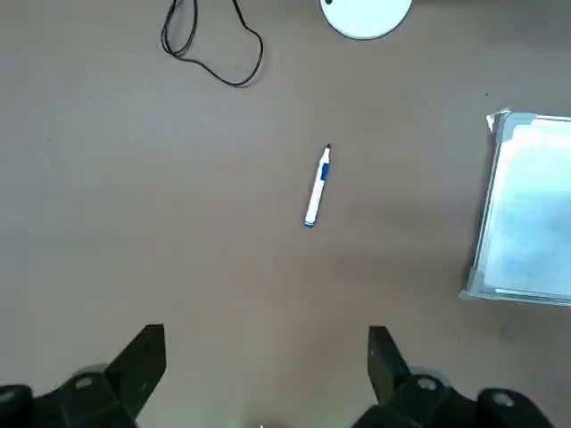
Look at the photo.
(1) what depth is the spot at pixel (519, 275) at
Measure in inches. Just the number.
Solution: 22.0
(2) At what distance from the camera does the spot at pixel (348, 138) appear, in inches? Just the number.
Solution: 21.8
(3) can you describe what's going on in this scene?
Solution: a white marker with blue details lies near the middle of a plain grey-brown surface. there's a black cable at the top left, part of a round white object at the top, and a clear, pale blue rectangular item on the right. two black gripper fingers poke in from the bottom and aren't holding anything.
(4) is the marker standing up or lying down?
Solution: lying down
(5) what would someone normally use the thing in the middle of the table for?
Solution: writing or drawing
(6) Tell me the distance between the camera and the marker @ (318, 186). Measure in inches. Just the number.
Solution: 22.1
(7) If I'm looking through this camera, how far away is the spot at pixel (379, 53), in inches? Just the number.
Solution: 20.9
